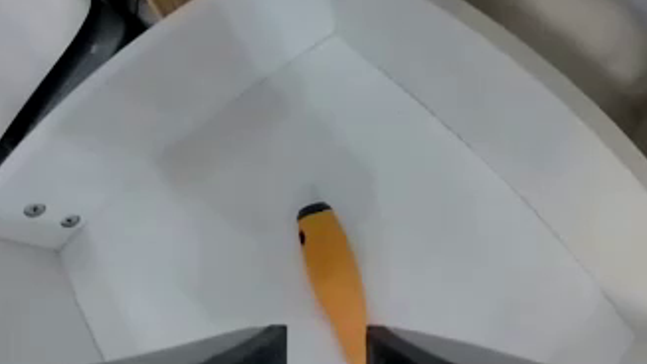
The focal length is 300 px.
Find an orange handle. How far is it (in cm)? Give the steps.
Location: (331, 289)
Opposite edges: (315, 300), (363, 286)
Apparent size = sqrt((363 - 315)^2 + (300 - 286)^2) = 50 px
Actual size ≈ 2.6 cm
Distance from the camera = focal length * actual size / apparent size = 300 * 2.6 / 50 = 15.6 cm
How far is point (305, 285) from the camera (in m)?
0.162
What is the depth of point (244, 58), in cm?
18.0
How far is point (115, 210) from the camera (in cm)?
18.2
